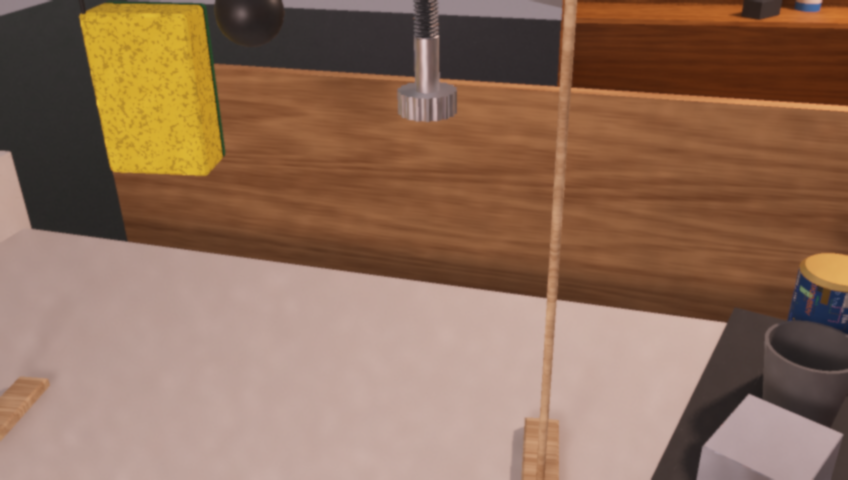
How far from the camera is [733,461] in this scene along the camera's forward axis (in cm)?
58.0

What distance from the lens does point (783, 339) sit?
715mm

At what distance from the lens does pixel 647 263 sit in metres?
1.106

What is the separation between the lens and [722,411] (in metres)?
0.736

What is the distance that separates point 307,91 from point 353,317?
393mm

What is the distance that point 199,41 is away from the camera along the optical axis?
53.6 cm

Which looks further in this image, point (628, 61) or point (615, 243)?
point (628, 61)

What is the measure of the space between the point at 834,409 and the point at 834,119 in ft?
1.385

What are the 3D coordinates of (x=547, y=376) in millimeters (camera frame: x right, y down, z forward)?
(91, 100, 595)

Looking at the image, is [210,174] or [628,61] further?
[628,61]

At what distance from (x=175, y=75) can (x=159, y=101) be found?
2.3 cm

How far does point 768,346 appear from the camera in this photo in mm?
680

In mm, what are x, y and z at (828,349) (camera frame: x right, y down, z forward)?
(353, 95, 706)

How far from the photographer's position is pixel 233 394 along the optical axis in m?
0.773

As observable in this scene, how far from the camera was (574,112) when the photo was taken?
1039mm

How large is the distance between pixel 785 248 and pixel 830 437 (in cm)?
49.1

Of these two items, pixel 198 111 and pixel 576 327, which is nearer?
pixel 198 111
